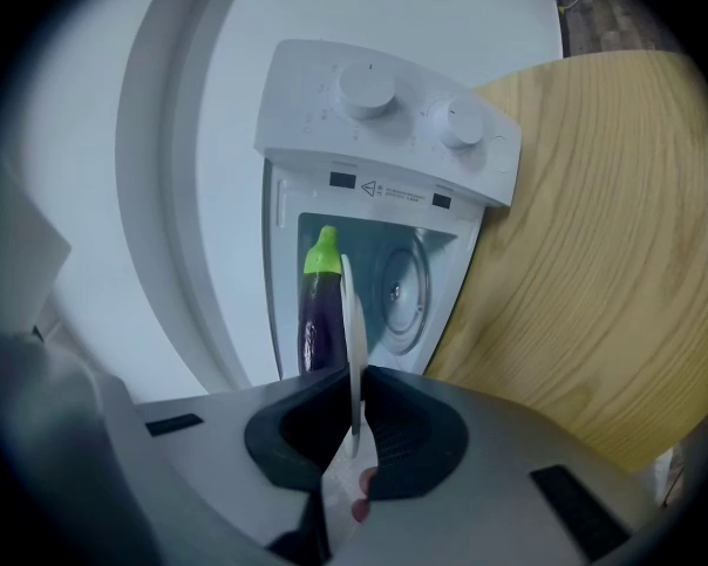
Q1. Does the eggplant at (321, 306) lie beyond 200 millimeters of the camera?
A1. no

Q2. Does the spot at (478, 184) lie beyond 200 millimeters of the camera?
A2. no

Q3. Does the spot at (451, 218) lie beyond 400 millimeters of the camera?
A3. no

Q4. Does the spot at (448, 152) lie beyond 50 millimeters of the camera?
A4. yes

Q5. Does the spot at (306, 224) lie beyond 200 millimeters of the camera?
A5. no

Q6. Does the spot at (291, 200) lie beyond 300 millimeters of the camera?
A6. no

